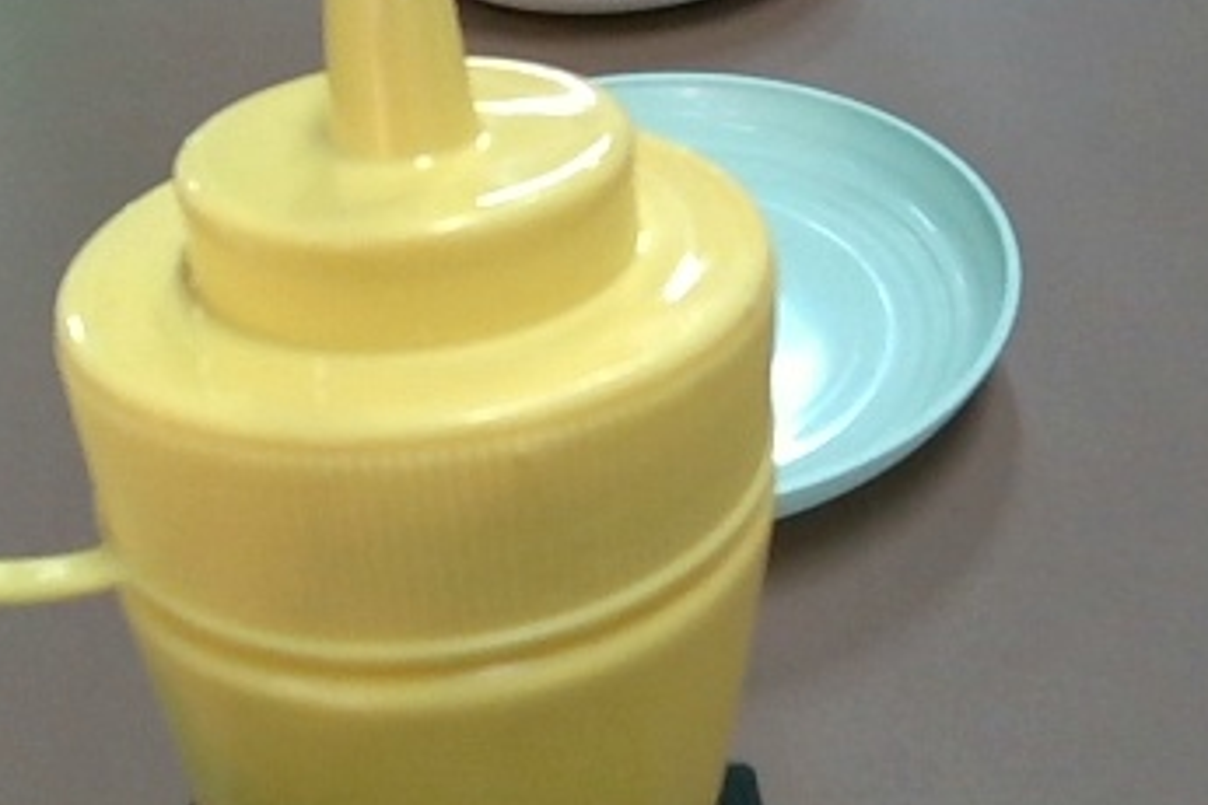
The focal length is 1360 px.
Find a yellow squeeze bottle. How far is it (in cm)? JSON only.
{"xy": [414, 372], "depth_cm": 8.9}
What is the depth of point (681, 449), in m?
0.093
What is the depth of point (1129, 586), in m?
0.292
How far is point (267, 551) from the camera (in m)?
0.090
